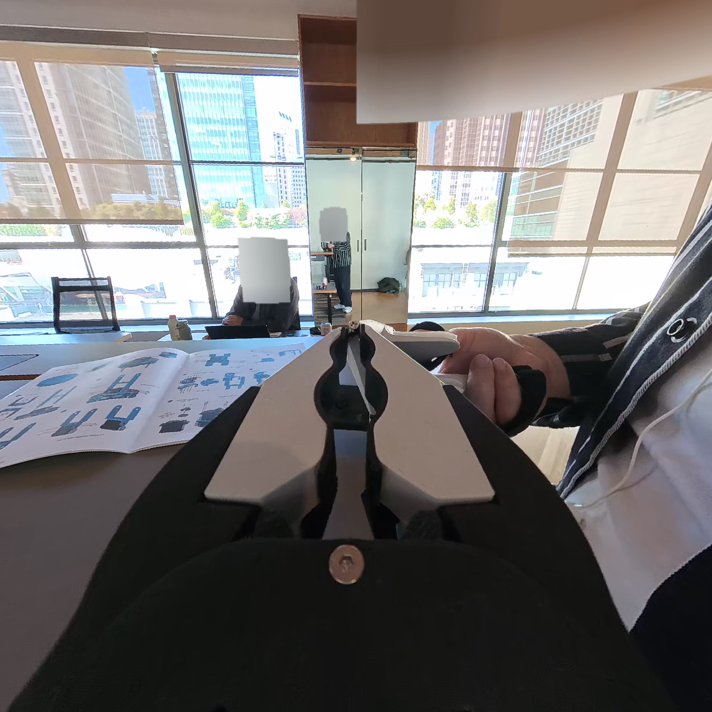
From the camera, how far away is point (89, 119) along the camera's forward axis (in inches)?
109.57

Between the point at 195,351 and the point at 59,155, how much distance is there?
12.852 feet

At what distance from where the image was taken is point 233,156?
9.841 ft

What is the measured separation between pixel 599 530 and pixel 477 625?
0.187 meters

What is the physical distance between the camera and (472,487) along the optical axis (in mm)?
66

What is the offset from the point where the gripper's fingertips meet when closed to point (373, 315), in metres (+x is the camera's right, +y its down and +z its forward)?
(0.185, -0.407, 2.915)

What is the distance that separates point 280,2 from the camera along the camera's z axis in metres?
2.382

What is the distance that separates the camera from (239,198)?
315.1cm

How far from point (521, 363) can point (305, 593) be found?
248 mm

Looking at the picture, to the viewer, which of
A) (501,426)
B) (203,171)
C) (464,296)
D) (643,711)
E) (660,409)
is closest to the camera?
(643,711)

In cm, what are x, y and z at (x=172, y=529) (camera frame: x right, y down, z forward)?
(-3.6, 3.4, 5.9)

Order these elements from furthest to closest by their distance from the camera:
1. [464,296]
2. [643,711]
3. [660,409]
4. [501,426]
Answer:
[464,296] > [501,426] > [660,409] > [643,711]

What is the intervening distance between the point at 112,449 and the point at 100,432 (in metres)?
0.032

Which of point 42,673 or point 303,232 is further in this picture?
point 303,232

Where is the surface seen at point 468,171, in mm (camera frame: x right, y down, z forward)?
(1182, -1938, 3138)

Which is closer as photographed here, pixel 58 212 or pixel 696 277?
pixel 696 277

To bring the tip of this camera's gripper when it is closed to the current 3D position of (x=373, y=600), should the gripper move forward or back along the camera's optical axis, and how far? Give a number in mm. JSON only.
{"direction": "back", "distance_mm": 107}

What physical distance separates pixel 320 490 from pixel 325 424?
0.017 metres

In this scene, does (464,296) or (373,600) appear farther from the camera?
(464,296)

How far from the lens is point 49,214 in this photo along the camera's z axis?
3037 millimetres

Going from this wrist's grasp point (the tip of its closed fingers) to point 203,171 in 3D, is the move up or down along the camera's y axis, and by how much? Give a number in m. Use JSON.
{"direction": "up", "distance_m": 1.855}

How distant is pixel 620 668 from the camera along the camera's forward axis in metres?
0.042

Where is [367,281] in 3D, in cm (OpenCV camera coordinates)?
(11.5, -73.6, 294.2)

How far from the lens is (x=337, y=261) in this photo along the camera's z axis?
2845 mm

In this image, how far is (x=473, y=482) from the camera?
6.7cm

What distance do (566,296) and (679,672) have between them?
4.660m

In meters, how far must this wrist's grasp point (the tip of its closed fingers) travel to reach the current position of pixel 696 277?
0.194
